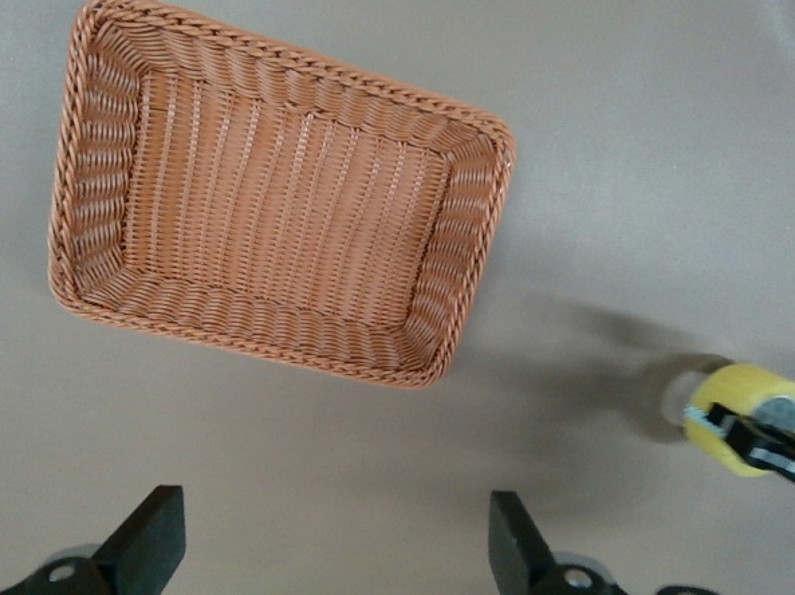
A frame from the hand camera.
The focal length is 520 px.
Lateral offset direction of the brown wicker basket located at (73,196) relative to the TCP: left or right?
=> left
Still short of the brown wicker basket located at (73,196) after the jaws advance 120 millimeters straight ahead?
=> yep
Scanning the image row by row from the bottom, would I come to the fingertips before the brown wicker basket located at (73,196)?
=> yep
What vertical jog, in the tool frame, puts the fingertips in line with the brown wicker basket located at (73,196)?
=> up by 138 millimeters
